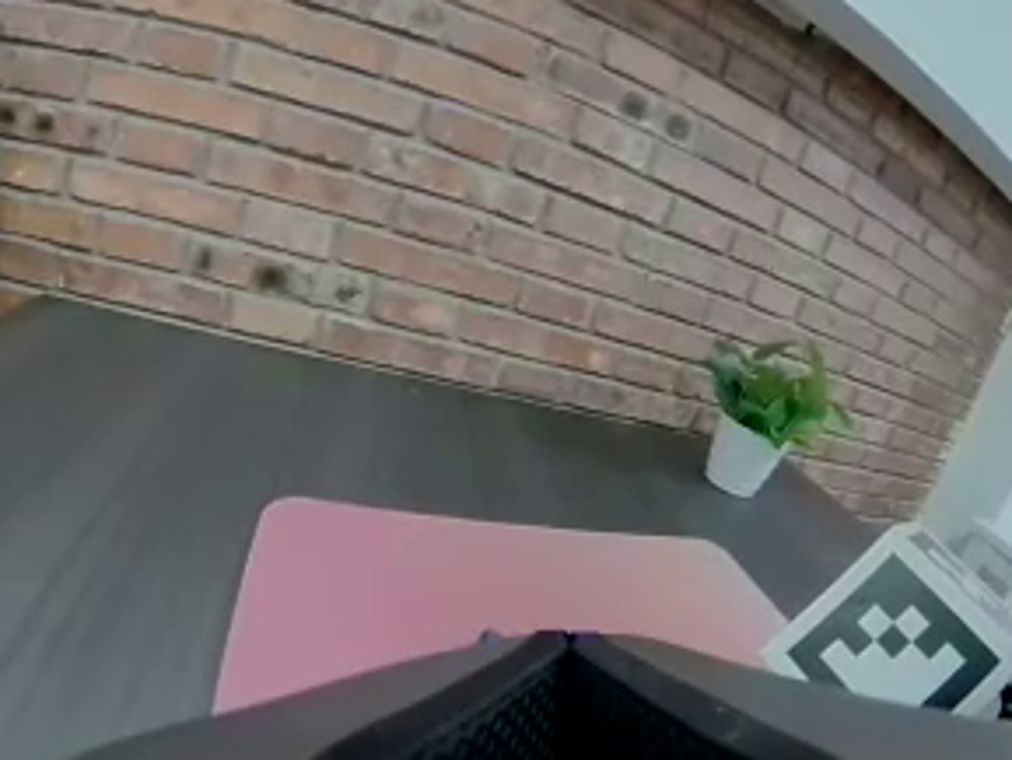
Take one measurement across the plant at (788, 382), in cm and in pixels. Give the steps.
Real size: about 15.5 cm
Edges: (721, 410), (825, 367)
Size in pixels = sqrt((825 - 721)^2 + (410 - 367)^2) = 113 px
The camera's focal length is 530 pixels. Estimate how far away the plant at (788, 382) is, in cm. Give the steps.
Depth = focal length * real size / size in pixels = 530 * 15.5 / 113 = 72.7 cm
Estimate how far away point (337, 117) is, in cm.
57.3
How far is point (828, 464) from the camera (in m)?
1.043
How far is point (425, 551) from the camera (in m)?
0.386
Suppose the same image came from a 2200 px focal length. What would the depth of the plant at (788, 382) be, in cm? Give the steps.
Depth = focal length * real size / size in pixels = 2200 * 15.5 / 113 = 301.8 cm
